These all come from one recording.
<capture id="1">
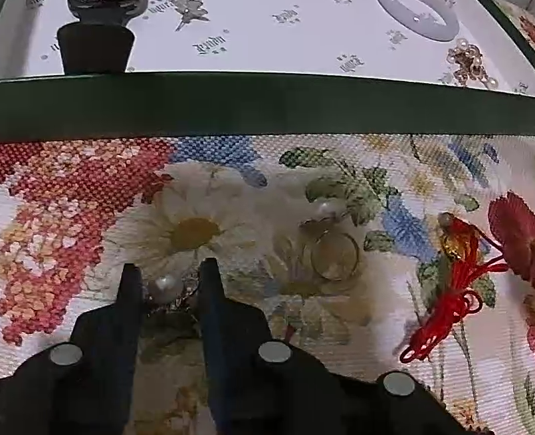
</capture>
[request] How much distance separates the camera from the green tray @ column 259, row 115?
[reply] 15.7 cm
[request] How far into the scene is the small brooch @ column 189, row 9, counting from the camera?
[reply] 20.3 cm
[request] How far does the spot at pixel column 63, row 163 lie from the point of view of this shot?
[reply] 14.0 cm
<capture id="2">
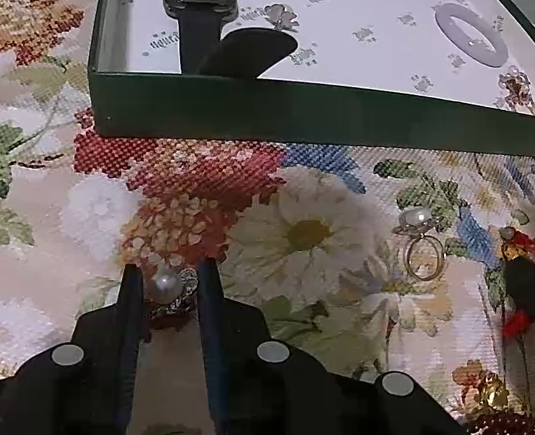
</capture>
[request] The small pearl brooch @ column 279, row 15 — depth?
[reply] 21.9 cm
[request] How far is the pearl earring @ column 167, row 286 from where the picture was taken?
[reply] 13.0 cm
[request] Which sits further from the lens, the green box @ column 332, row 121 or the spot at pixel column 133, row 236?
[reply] The green box @ column 332, row 121
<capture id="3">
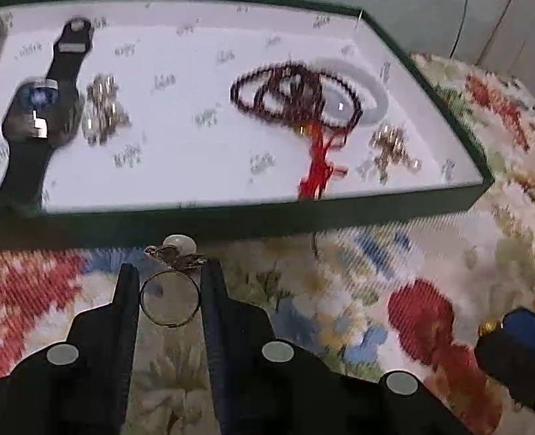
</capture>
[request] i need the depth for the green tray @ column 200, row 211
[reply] 17.0 cm
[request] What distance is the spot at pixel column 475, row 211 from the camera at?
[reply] 27.6 cm
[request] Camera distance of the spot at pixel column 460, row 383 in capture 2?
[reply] 14.1 cm
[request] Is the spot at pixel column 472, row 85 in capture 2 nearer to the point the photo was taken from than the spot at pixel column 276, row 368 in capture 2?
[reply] No
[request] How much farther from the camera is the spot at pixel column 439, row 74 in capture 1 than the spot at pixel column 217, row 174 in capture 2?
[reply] 7.4 cm
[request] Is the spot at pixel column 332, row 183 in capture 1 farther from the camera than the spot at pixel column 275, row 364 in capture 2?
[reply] Yes
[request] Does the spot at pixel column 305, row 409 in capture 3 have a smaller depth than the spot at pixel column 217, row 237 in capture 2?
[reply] Yes
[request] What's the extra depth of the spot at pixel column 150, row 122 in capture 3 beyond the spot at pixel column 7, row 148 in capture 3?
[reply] 4.1 cm
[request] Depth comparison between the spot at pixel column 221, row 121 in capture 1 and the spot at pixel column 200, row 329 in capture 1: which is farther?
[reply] The spot at pixel column 221, row 121 in capture 1
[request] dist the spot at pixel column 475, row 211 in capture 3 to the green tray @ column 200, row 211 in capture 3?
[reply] 21.3 cm
